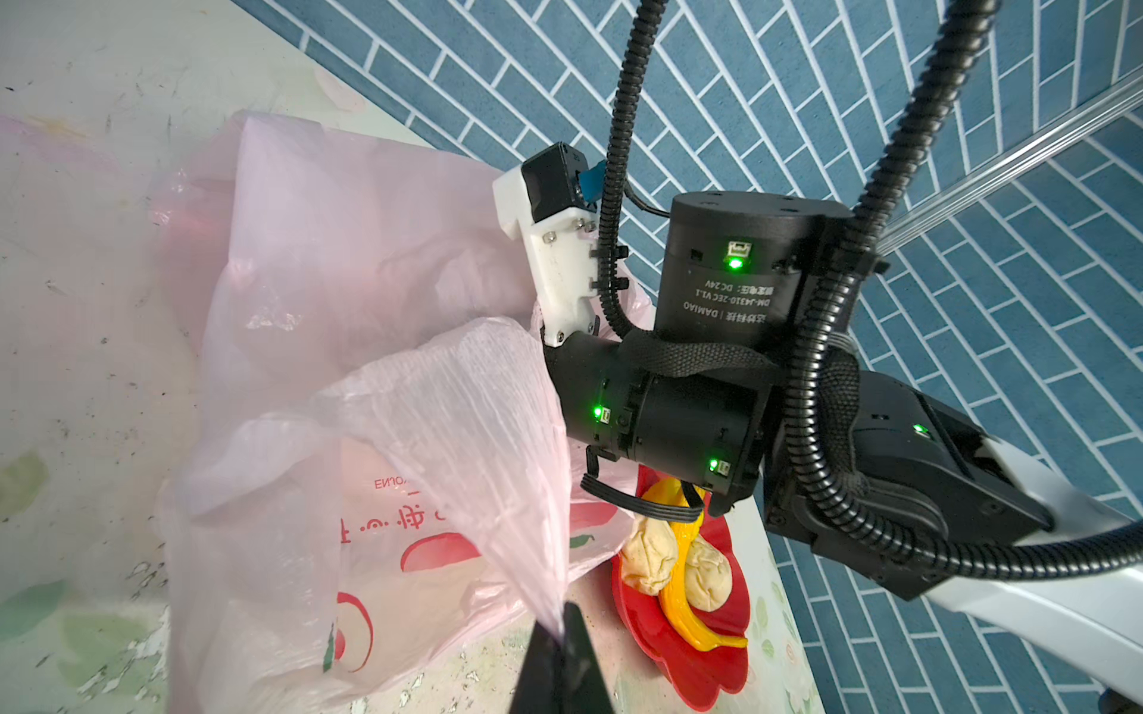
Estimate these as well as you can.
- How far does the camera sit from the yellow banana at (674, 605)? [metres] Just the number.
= 0.414
